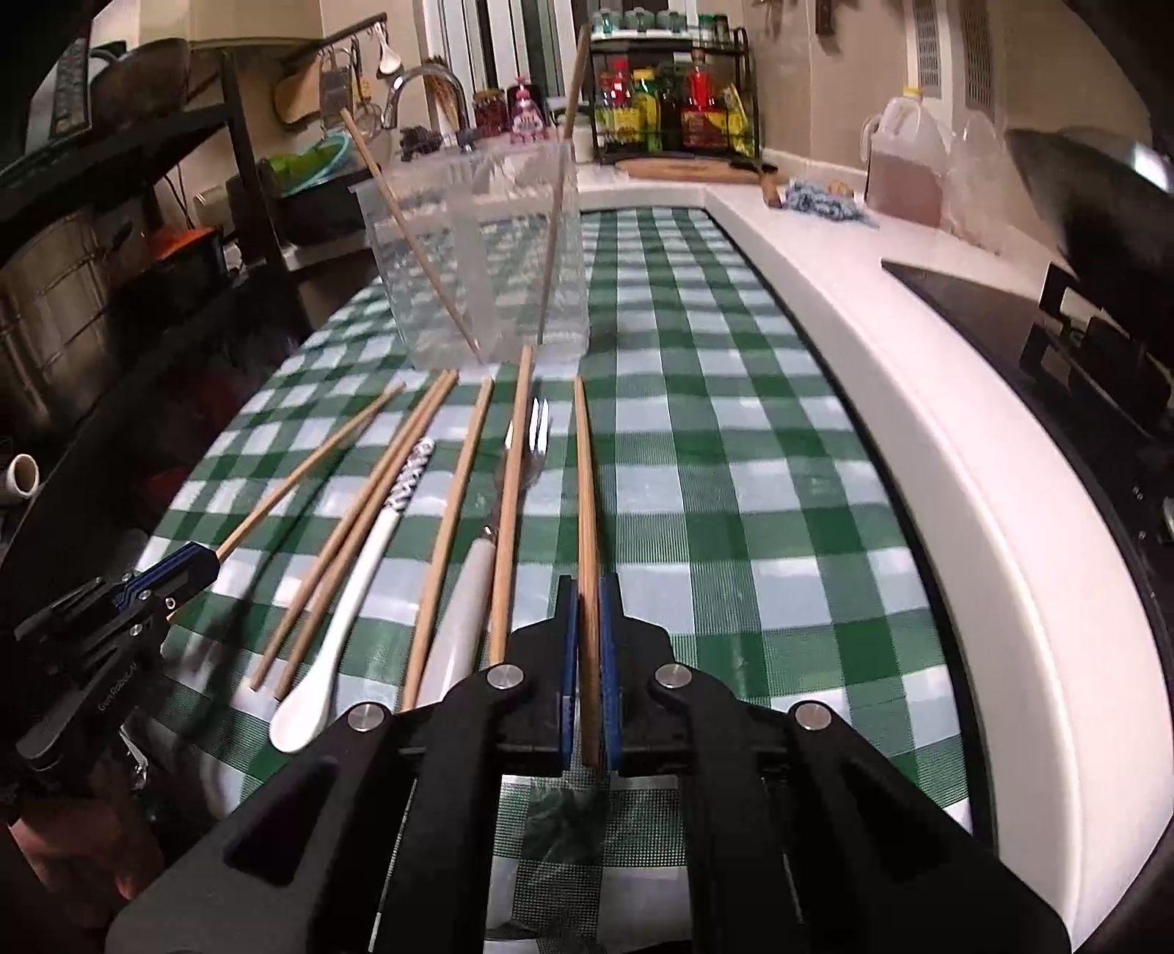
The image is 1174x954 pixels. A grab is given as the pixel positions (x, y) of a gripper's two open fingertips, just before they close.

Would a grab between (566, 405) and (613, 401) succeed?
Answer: No

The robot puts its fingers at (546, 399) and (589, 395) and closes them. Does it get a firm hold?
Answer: No

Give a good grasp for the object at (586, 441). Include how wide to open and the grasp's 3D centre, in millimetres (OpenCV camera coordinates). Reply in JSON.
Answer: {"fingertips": [[558, 454], [611, 449]], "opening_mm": 28, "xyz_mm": [-1, -15, 235]}

